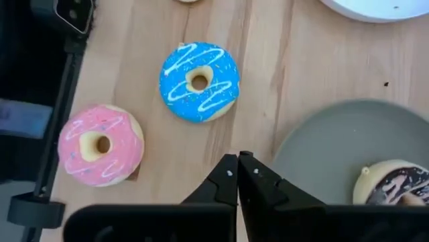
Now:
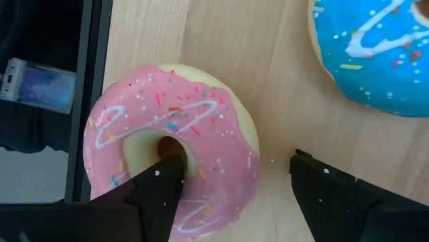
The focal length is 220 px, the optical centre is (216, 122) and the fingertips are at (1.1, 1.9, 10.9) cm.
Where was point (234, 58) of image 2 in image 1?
[136, 101]
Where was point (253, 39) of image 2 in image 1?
[144, 94]
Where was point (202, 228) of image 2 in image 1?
[114, 173]
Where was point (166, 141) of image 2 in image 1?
[102, 142]
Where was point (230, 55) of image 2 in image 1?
[134, 100]
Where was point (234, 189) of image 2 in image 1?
[128, 152]
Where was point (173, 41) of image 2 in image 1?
[107, 94]
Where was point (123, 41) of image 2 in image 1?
[84, 94]
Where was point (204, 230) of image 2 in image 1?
[116, 175]
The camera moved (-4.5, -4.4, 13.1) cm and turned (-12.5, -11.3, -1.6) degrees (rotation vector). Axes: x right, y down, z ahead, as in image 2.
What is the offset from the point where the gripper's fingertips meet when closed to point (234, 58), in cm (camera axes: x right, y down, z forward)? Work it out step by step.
Same point in image 1: (136, 101)
Lens distortion: small
With the camera's turn undone = (136, 101) rotated by (12.5, 11.3, 1.6) degrees = (181, 51)
Shift in x = 181 - 234 = -53 px
Pixels from centre = 181 - 216 = -35 px
Depth = (focal length × move right - pixels from centre × move ahead) / shift = (220 × (-4.5) - (-35) × 13.1) / (-53) = (-990 - (-458.5)) / (-53) = -531.5 / (-53) = 10.0 cm
Right of the camera = (x - centre x) × depth / focal length = (234 - 216) × 10.0 / 220 = 0.8 cm
Down from the camera = (y - centre y) × depth / focal length = (58 - 122) × 10.0 / 220 = -2.9 cm
From the fingertips = (right, down, depth) - fingertips = (0.8, -2.9, 10.0) - (1.1, 1.9, 10.9) = (-0.3, -4.8, -0.9) cm
Between the fingers? no
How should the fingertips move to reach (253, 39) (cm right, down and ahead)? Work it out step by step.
Same point in image 1: (144, 94)
Lens distortion: small
With the camera's turn undone = (144, 94) rotated by (12.5, 11.3, 1.6) degrees = (189, 44)
Shift in x = 189 - 253 = -64 px
Pixels from centre = 189 - 216 = -27 px
Depth = (focal length × move right - pixels from centre × move ahead) / shift = (220 × (-4.5) - (-27) × 13.1) / (-64) = (-990 - (-353.7)) / (-64) = -636.3 / (-64) = 9.9 cm
Right of the camera = (x - centre x) × depth / focal length = (253 - 216) × 9.9 / 220 = 1.7 cm
Down from the camera = (y - centre y) × depth / focal length = (39 - 122) × 9.9 / 220 = -3.7 cm
From the fingertips = (right, down, depth) - fingertips = (1.7, -3.7, 9.9) - (1.1, 1.9, 10.9) = (0.6, -5.6, -1.0) cm
Between the fingers? no
